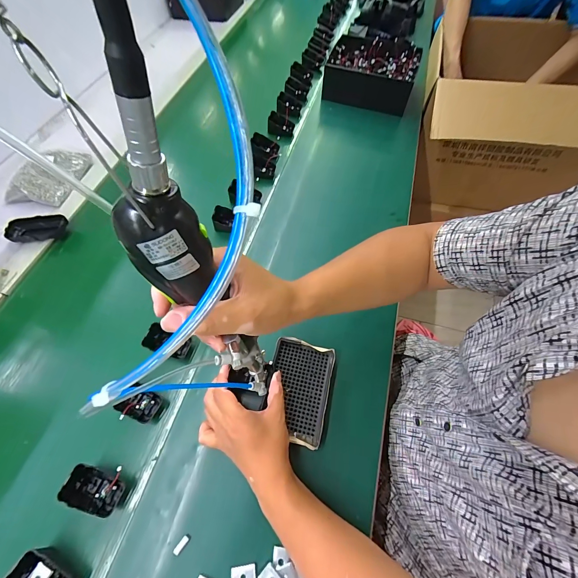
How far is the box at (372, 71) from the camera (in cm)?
82.8
